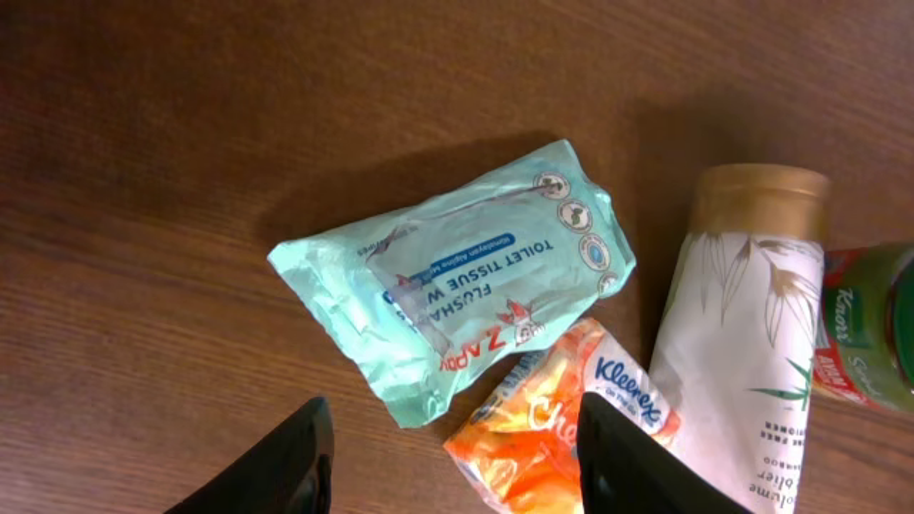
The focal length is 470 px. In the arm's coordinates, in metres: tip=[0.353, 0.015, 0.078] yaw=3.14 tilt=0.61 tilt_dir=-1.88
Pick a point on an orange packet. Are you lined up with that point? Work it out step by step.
Orange packet: at (511, 450)
Spot straight below the gripper: (418, 381)
Offset right in the picture ≈ 0.035 m
Offset up in the picture ≈ -0.025 m
Picture right, in the arm's axes = (cos(yaw), sin(yaw)) = (cos(3.14), sin(3.14)) = (-1.000, 0.002)
Picture up, in the arm's axes = (-sin(yaw), cos(yaw)) = (-0.002, -1.000)
Move = offset right * picture right + offset up * picture up = 0.035 * (-1.000, 0.002) + (-0.025) * (-0.002, -1.000) = (-0.035, 0.025) m
Goal = tip + move = (0.353, 0.015) + (-0.035, 0.025) = (0.318, 0.040) m
Distance to move = sqrt((-0.035)^2 + 0.025^2) = 0.043 m
Lined up (within 0.02 m)? 0.043 >= 0.02, so no
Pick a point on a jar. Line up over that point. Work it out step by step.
Jar: at (864, 341)
Spot straight below the gripper: (418, 381)
Offset right in the picture ≈ 0.158 m
Offset up in the picture ≈ 0.014 m
Picture right, in the arm's axes = (cos(yaw), sin(yaw)) = (cos(3.14), sin(3.14)) = (-1.000, 0.002)
Picture up, in the arm's axes = (-sin(yaw), cos(yaw)) = (-0.002, -1.000)
Move = offset right * picture right + offset up * picture up = 0.158 * (-1.000, 0.002) + 0.014 * (-0.002, -1.000) = (-0.158, -0.014) m
Goal = tip + move = (0.353, 0.015) + (-0.158, -0.014) = (0.195, 0.001) m
Distance to move = sqrt((-0.158)^2 + (-0.014)^2) = 0.159 m
Lined up to begin with (within 0.02 m)? 0.159 >= 0.02, so no
